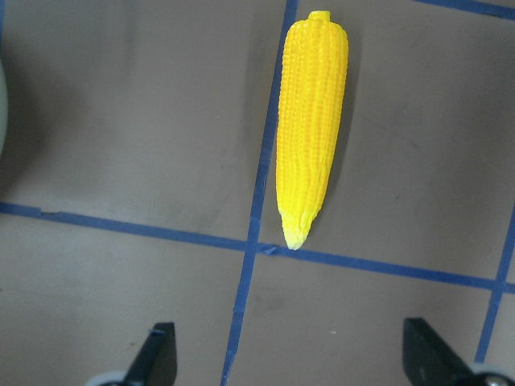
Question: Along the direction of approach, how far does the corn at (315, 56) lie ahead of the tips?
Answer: The remaining forward travel before the fingers are even with the corn at (315, 56) is 5.2 in.

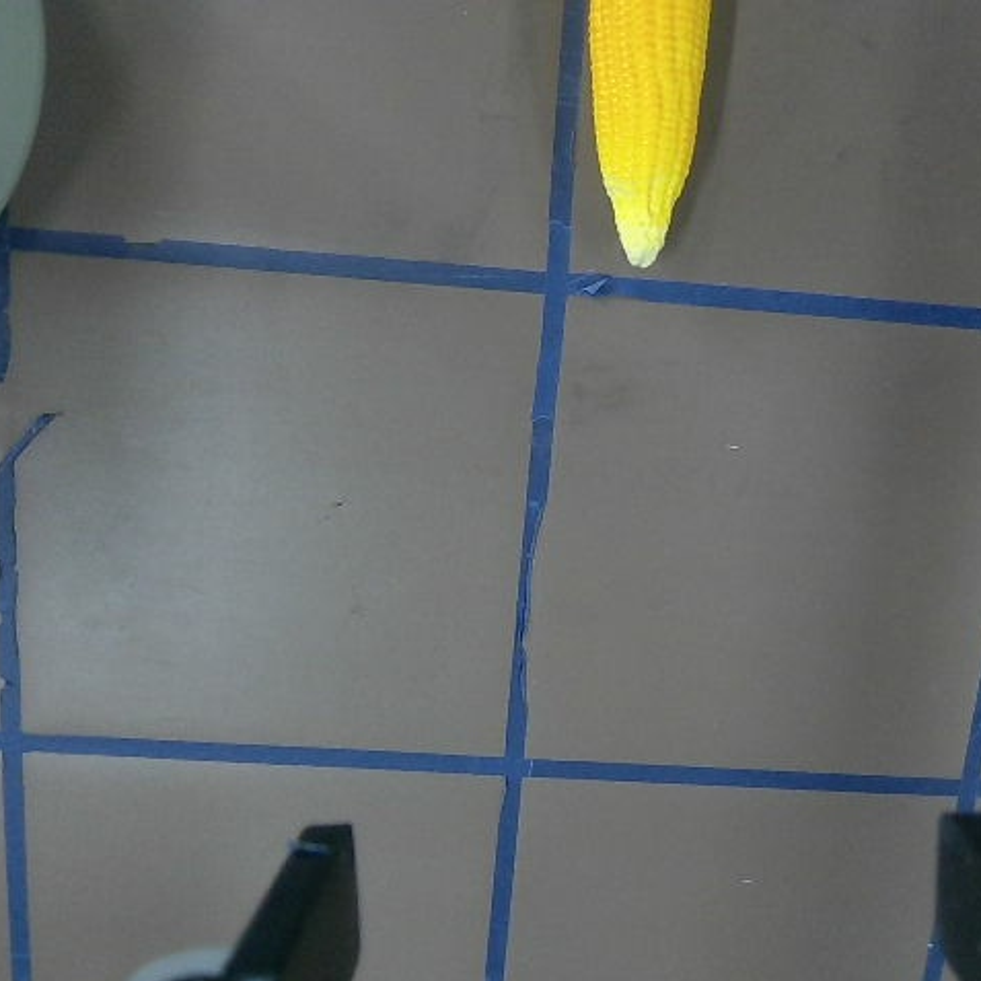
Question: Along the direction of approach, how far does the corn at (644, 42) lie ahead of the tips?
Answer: The remaining forward travel before the fingers are even with the corn at (644, 42) is 9.2 in.

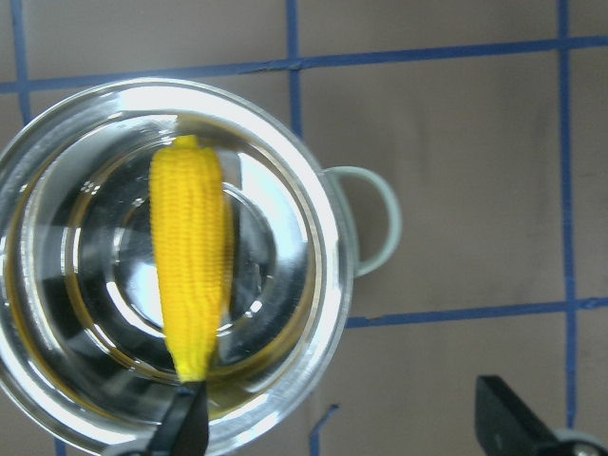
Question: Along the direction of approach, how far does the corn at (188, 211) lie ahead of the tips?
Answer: The remaining forward travel before the fingers are even with the corn at (188, 211) is 5.6 in.

